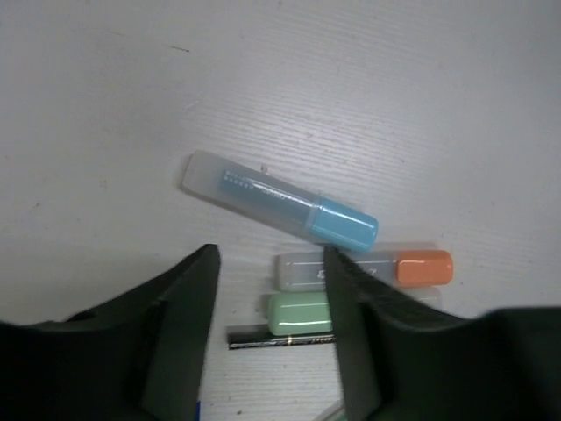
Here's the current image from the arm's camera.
Next: overall length of the blue marker at 264,197. (in mm) Tell me briefly. It's about 115 mm long.
To grasp the orange cap at 422,267, what opening width is needed (mm)? Tell me briefly. 23 mm
what depth is the blue marker at 264,197 at
(in mm) Tell me briefly. I'd say 190 mm.
gripper aperture needed for the blue marker at 264,197 (mm)? Tell me briefly. 27 mm
